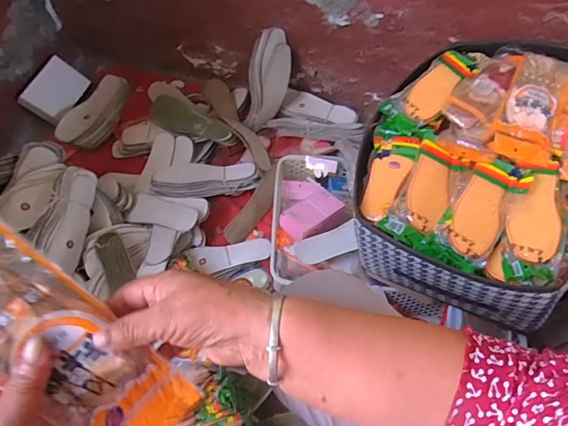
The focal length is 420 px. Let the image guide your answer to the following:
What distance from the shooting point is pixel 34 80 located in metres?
1.100

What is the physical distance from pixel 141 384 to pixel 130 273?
53.8 centimetres

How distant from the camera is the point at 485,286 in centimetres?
52.6

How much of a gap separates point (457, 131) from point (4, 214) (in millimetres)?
840

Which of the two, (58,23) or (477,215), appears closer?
(477,215)

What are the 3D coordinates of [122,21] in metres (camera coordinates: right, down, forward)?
(-0.410, -0.488, 1.113)

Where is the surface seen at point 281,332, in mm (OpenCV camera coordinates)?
(-1, 79, 282)

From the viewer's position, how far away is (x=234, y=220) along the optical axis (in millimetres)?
945

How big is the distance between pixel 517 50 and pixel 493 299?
17.49 inches

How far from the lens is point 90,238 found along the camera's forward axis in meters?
0.861

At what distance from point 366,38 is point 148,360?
83.7cm

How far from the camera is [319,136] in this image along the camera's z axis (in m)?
1.013

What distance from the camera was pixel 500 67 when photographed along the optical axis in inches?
26.71

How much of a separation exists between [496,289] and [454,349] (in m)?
0.279

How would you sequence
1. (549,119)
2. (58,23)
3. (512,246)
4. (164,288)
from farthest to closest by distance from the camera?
(58,23) → (549,119) → (512,246) → (164,288)

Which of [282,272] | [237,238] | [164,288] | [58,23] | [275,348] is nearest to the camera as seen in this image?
[275,348]

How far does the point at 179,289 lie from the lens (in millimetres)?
303

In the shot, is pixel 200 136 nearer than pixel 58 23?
Yes

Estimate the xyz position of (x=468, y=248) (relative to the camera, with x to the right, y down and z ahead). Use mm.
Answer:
(245, 47, 549)

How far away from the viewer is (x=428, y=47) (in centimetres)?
90.6

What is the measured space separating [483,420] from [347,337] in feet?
0.330

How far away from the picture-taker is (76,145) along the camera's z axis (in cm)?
106.4

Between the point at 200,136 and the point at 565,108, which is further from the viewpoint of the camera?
the point at 200,136
